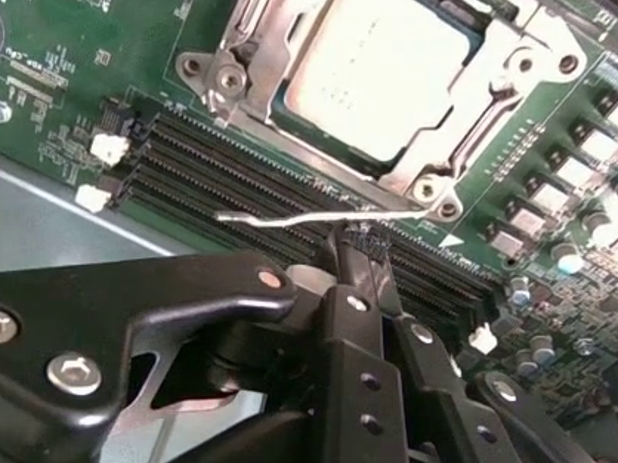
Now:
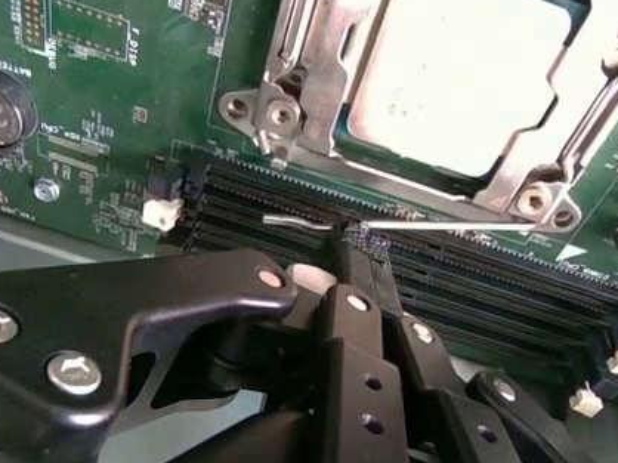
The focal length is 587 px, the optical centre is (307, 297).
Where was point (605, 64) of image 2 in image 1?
[492, 87]
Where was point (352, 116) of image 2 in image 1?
[289, 91]
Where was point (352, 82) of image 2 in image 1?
[294, 62]
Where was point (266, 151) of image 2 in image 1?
[212, 109]
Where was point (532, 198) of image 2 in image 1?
[425, 187]
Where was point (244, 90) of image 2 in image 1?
[201, 53]
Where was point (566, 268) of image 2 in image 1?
[447, 255]
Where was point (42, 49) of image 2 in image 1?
out of view
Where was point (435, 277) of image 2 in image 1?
hidden
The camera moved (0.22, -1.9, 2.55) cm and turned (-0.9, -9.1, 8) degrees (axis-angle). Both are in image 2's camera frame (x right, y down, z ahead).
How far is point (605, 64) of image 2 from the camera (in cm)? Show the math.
Same point in image 1: (492, 87)
Lens distortion: small
Without the rotation = (492, 87) rotated by (0.9, 9.1, -8) degrees = (567, 31)
Shift in x = 567 - 605 = -38 px
Pixels from centre = 567 - 307 = 260 px
Depth = (focal length * move right - pixels from centre * move ahead) / shift = (587 * 0.22 - 260 * 2.55) / (-38) = (129.14 - 663) / (-38) = -533.86 / (-38) = 14.0 cm
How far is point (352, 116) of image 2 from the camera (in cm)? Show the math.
Same point in image 1: (289, 91)
Lens distortion: small
Without the rotation = (289, 91) rotated by (0.9, 9.1, -8) degrees = (353, 78)
Shift in y = 78 - 116 = -38 px
Pixels from centre = 78 - 297 = -219 px
Depth = (focal length * move down - pixels from centre * move ahead) / shift = (587 * (-1.9) - (-219) * 2.55) / (-38) = (-1115.3 - (-558.45)) / (-38) = -556.85 / (-38) = 14.7 cm
